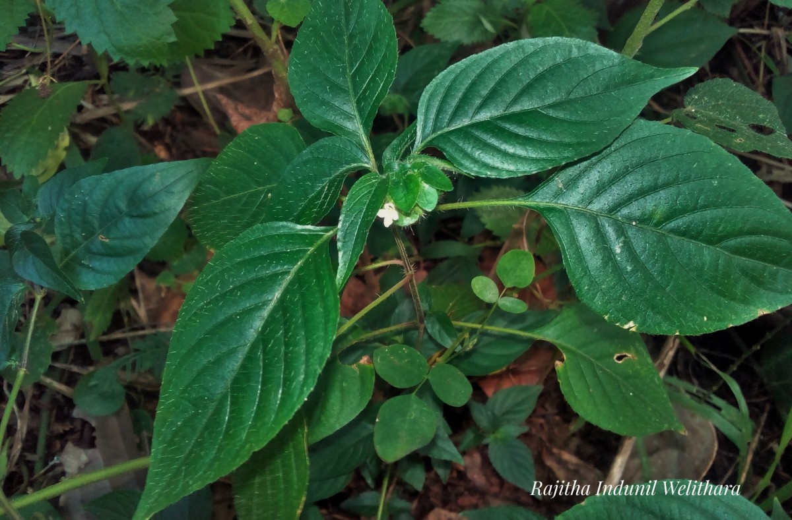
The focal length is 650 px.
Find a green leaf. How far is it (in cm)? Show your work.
Position in the image: (534, 104)
Edges: (418, 128), (693, 71)
Size in pixels = √((693 - 418)² + (128 - 71)²) = 281 px
True size ≈ 9.7 cm
Depth = focal length · true size / size in pixels = 650 · 9.7 / 281 = 22.4 cm
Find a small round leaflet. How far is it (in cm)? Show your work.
Position in the image: (400, 365)
Edges: (373, 356), (425, 374)
Size in pixels = √((425 - 373)² + (374 - 356)²) = 55 px
True size ≈ 2.3 cm
Depth = focal length · true size / size in pixels = 650 · 2.3 / 55 = 27.2 cm
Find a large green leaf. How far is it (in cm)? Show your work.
Position in the image: (241, 354)
Edges: (139, 519), (308, 227)
Size in pixels = √((308 - 139)² + (519 - 227)²) = 337 px
True size ≈ 10.5 cm
Depth = focal length · true size / size in pixels = 650 · 10.5 / 337 = 20.3 cm
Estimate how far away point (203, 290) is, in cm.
20.8
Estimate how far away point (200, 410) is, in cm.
19.7
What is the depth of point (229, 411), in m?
0.197
